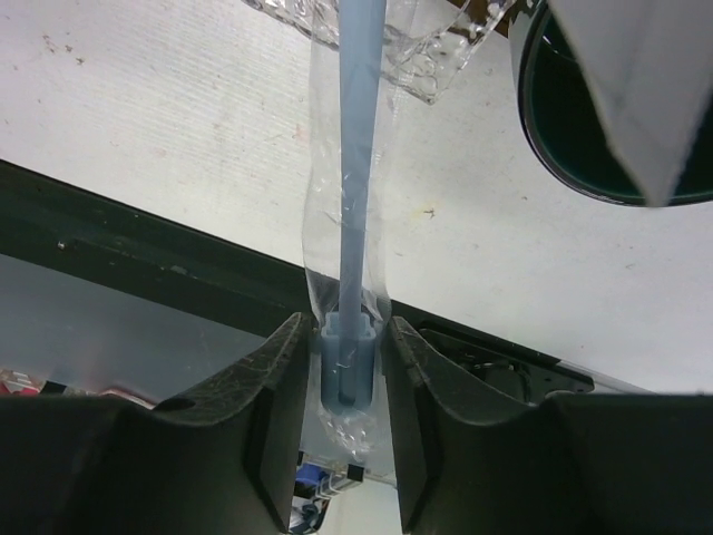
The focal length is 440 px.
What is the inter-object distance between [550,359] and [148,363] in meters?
0.494

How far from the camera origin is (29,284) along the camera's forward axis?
0.463m

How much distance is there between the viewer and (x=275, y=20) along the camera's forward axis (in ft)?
0.709

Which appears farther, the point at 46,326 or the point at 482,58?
the point at 46,326

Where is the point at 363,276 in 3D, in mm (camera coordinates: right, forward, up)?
(3, 127, -3)

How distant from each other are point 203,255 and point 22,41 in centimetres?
18.6

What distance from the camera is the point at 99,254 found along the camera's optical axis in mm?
398

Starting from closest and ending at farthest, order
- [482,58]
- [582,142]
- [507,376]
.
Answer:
1. [582,142]
2. [482,58]
3. [507,376]

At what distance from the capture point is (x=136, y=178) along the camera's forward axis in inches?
12.52

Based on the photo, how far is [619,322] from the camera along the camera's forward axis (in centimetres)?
36.2

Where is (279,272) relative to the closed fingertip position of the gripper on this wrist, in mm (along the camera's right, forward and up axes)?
(-62, 230, 13)

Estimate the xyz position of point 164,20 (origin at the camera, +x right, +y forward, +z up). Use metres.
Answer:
(-0.098, 0.224, 0.127)

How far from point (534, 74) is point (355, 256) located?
64 mm

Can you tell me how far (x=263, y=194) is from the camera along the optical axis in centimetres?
31.0

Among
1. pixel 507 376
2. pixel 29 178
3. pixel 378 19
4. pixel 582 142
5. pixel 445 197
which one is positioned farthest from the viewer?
pixel 507 376

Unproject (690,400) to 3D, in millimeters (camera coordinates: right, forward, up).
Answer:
(26, 33, -10)

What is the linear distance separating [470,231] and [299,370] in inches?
8.88

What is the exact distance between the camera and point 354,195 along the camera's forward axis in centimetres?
11.5

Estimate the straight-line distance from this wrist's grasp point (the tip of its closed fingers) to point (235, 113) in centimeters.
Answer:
17.1

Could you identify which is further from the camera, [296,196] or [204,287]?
[204,287]

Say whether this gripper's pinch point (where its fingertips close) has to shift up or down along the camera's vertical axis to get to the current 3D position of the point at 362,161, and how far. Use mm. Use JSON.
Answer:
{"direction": "up", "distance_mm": 46}

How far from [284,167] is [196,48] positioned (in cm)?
8.5

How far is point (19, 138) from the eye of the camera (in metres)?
0.305

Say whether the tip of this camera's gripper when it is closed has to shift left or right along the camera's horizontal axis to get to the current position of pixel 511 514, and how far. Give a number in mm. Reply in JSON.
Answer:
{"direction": "right", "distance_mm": 17}

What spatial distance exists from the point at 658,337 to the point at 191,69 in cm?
41.0

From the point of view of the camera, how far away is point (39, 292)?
1.551ft

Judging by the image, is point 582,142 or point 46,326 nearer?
point 582,142
